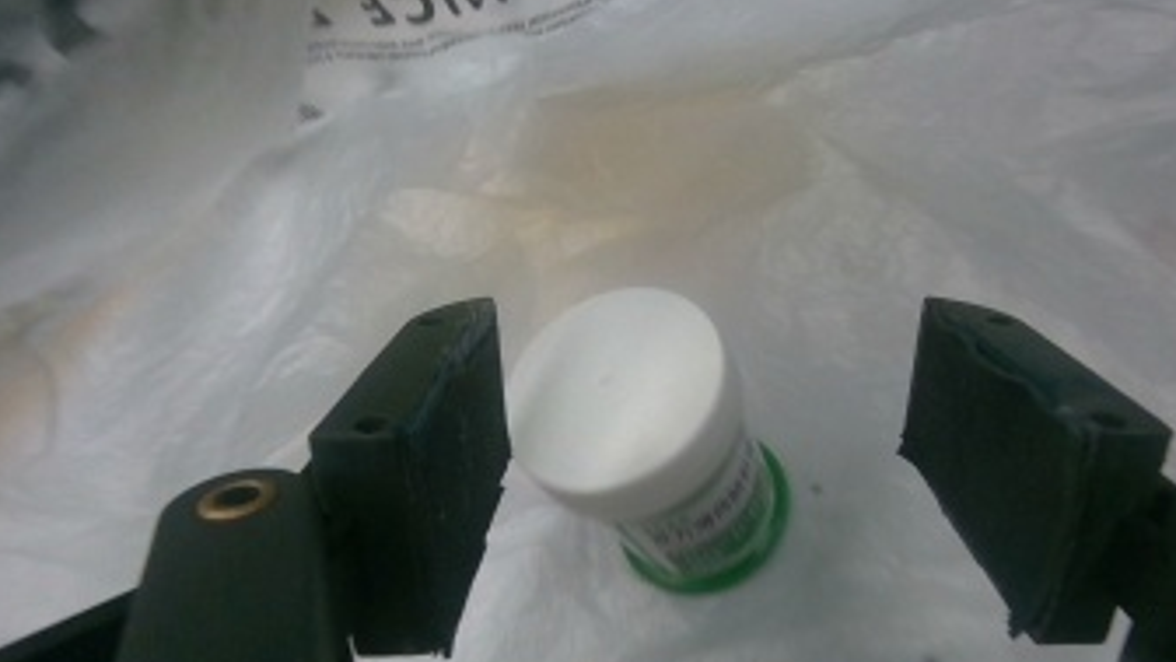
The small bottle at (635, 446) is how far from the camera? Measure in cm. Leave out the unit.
11.9
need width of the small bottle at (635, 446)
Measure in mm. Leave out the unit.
34
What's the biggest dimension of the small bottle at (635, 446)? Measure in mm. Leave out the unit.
64
